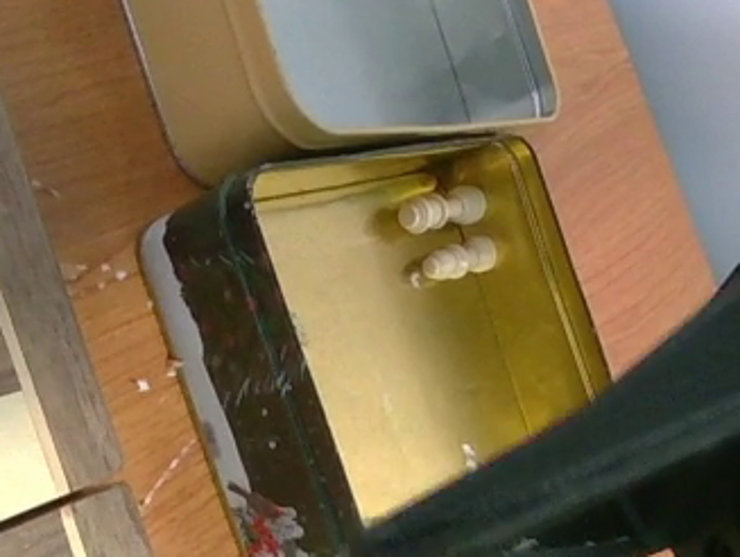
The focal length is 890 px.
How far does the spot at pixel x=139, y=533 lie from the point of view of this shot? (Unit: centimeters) 23.3
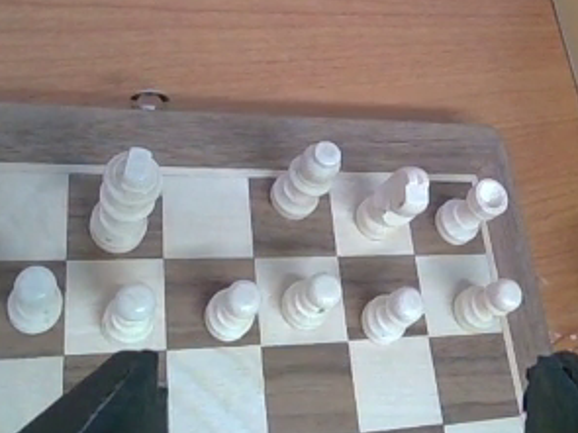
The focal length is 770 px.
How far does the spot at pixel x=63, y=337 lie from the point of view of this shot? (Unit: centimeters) 24.2
